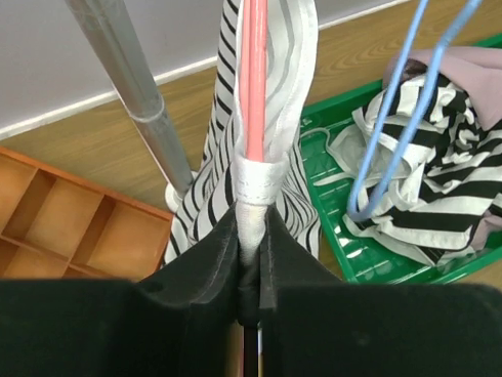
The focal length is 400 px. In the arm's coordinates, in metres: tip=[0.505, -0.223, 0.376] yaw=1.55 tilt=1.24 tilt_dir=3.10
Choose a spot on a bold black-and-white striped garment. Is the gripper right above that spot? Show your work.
Bold black-and-white striped garment: pixel (465, 168)
Where the gripper would land: (253, 211)
Gap right in the picture ≈ 0.238 m
Gap up in the picture ≈ 0.112 m
Picture right, in the arm's axes = (cos(yaw), sin(yaw)) = (cos(1.55), sin(1.55)) = (0.021, 1.000)
Picture up, in the arm's axes = (-sin(yaw), cos(yaw)) = (-1.000, 0.021)
Move = gap right · picture right + gap up · picture up = 0.238 · (0.021, 1.000) + 0.112 · (-1.000, 0.021) = (-0.107, 0.240) m
New position = tip + move = (0.505, -0.223) + (-0.107, 0.240) = (0.398, 0.017) m
Distance to move = √((-0.107)² + 0.240²) = 0.263 m
Lined up (within 0.02 m)? 0.263 ≥ 0.02, so no
